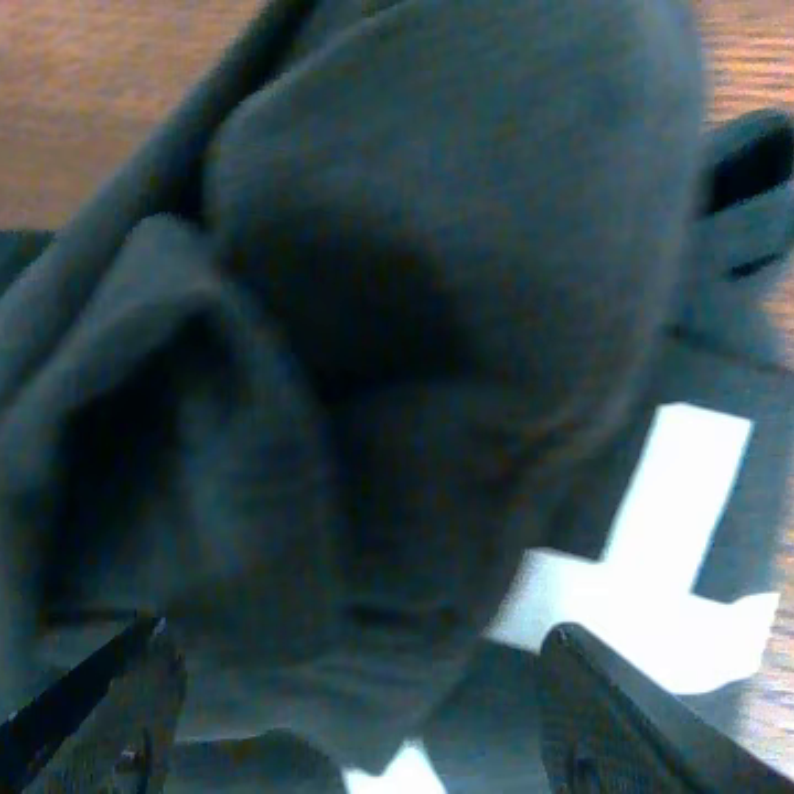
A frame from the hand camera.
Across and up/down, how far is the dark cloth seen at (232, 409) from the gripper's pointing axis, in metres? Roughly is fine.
Left 0.02 metres, then up 0.02 metres.

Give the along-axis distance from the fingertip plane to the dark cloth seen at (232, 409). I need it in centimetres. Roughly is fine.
3 centimetres.

